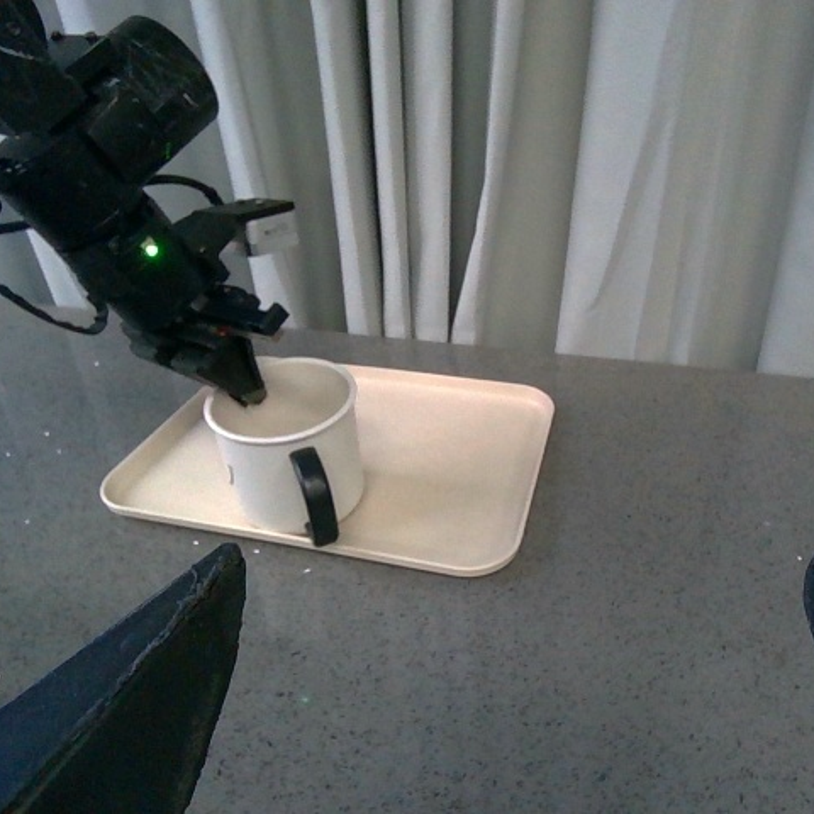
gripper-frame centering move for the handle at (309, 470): left by 10.3 centimeters / down by 15.8 centimeters
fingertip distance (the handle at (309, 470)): 31.4 centimeters
